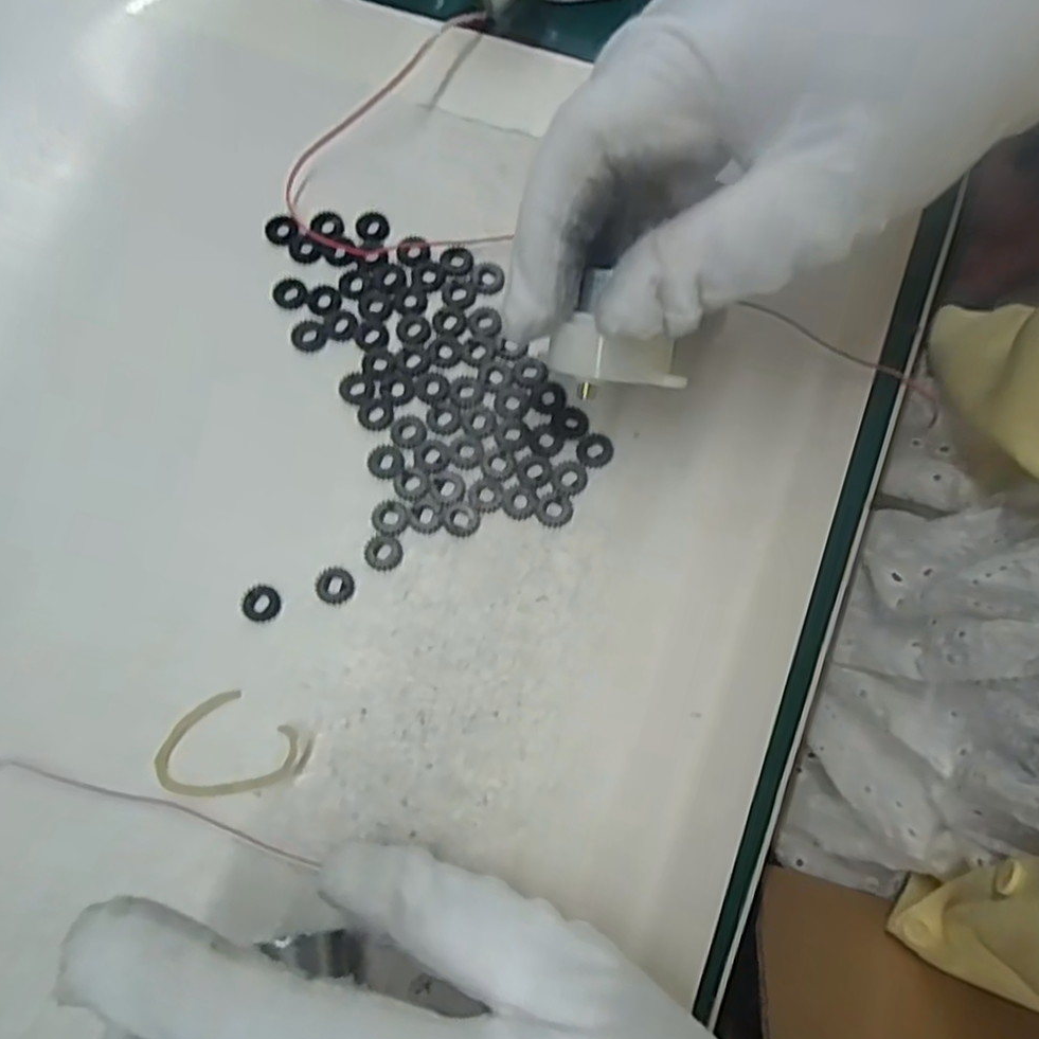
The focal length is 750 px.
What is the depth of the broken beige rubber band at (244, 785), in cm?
19.9
